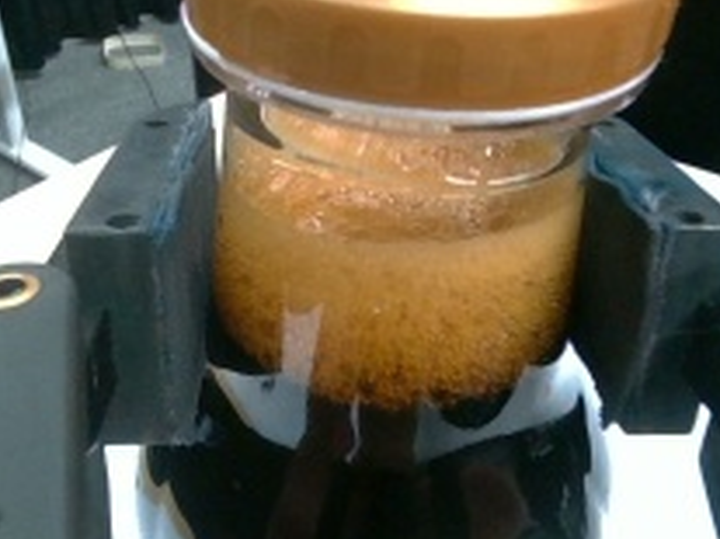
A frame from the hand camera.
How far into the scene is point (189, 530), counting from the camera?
0.101 meters
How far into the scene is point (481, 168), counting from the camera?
0.078 meters
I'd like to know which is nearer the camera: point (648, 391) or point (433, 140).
point (433, 140)
